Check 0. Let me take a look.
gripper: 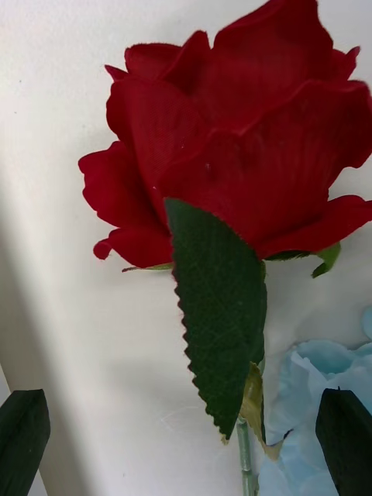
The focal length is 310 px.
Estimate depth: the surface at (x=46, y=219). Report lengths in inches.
Approx. 5.6 inches.
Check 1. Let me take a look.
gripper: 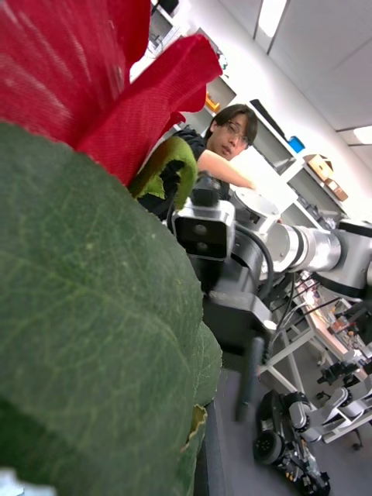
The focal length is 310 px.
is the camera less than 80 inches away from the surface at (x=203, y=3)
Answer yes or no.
No.
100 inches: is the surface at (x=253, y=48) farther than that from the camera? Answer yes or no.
Yes.
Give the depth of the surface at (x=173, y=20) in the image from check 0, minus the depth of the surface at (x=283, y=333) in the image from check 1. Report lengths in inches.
-140.0 inches.
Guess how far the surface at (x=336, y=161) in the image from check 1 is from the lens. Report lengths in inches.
Approx. 199.9 inches.
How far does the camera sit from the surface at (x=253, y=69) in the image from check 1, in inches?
Approx. 198.4 inches.
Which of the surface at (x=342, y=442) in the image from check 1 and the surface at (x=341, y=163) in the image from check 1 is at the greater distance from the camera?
The surface at (x=341, y=163) in the image from check 1.
